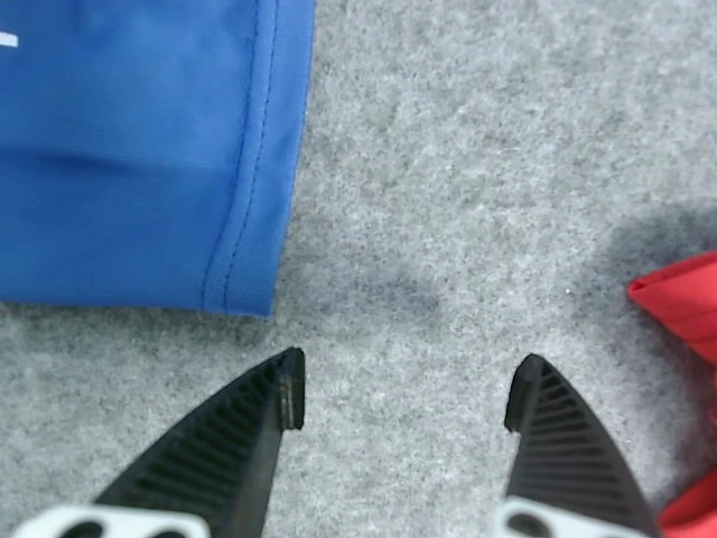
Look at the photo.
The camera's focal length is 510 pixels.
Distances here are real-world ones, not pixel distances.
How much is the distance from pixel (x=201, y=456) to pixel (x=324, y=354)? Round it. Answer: 7 centimeters.
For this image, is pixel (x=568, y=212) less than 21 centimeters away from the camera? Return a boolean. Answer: True
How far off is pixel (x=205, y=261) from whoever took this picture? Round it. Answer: 14 centimeters.
